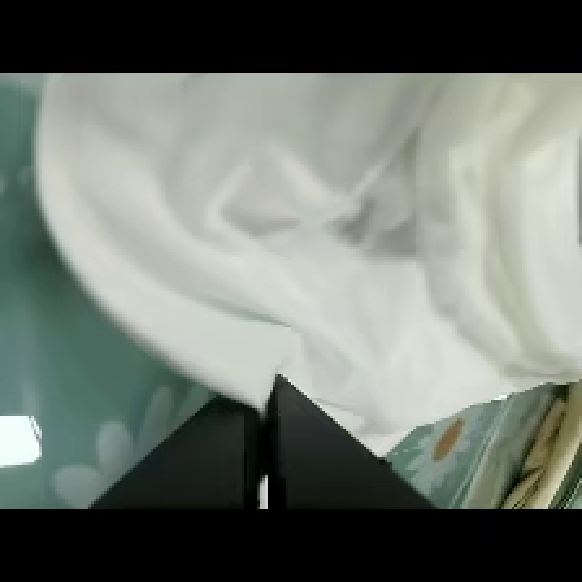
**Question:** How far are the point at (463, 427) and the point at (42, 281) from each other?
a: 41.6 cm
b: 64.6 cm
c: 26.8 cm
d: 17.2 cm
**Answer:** a

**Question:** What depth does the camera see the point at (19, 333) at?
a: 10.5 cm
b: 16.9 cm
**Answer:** b

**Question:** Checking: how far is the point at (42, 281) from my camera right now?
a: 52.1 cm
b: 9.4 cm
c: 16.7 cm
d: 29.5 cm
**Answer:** c

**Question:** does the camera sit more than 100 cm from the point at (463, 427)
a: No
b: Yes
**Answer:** a

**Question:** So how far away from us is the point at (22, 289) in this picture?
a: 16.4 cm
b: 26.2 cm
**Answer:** a

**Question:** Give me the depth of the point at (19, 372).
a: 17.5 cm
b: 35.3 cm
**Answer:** a

